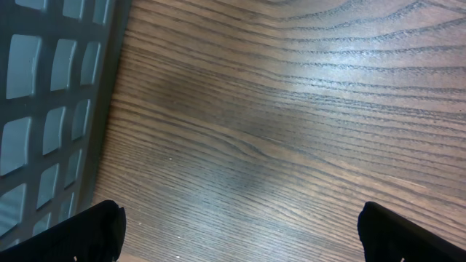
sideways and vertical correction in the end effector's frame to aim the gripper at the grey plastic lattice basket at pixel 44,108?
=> Left: 90 millimeters and up: 33 millimeters
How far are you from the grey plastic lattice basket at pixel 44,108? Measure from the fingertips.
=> About 102 millimeters
